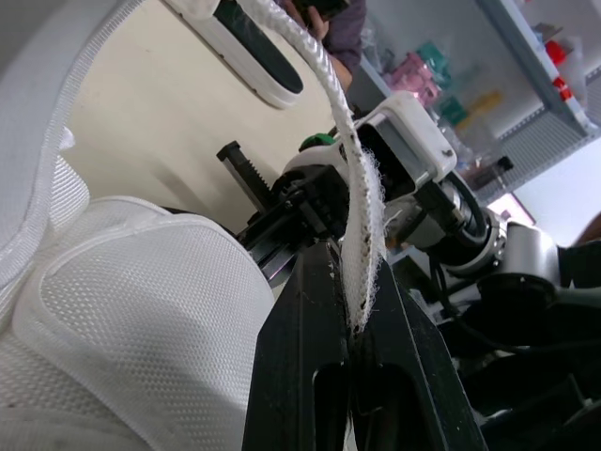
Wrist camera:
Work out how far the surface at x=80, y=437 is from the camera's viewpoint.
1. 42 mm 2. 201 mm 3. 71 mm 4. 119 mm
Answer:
3
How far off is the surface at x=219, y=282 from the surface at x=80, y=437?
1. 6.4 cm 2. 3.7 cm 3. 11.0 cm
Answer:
1
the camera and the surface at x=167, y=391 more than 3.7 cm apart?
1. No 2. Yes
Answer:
2
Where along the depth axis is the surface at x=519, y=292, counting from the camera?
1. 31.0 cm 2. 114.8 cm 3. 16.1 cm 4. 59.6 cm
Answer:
1
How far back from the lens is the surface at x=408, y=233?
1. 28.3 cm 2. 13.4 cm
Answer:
1
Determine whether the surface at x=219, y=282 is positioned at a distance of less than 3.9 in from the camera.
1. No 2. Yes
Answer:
1
